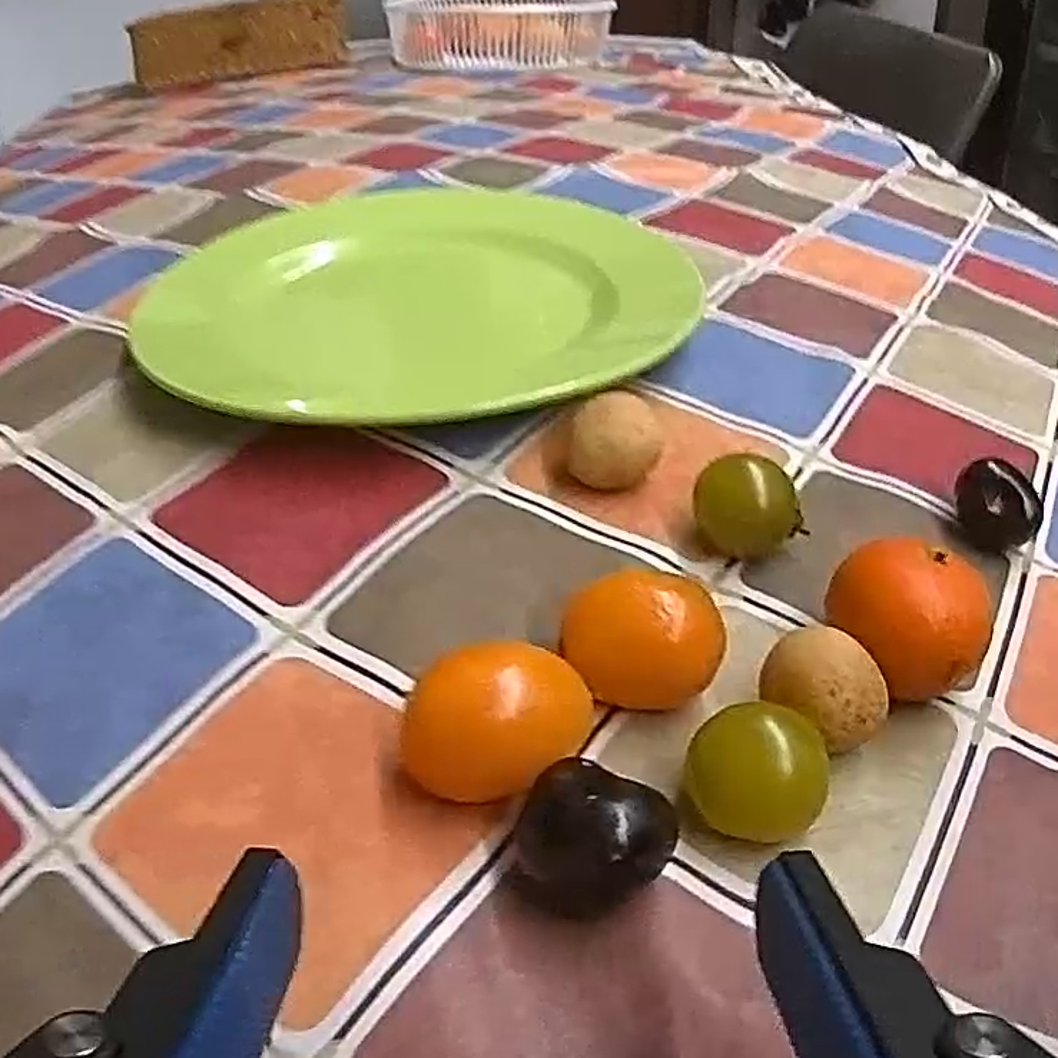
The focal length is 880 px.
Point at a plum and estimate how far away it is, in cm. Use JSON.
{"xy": [591, 835], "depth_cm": 14.8}
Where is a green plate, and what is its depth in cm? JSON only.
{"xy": [413, 305], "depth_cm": 32.7}
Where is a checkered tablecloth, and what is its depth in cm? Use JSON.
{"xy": [138, 656], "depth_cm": 20.2}
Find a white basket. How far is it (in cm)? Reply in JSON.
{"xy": [498, 26], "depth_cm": 74.4}
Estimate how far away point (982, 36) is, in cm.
140.6
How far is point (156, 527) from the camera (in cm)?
23.7
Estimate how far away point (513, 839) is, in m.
0.17
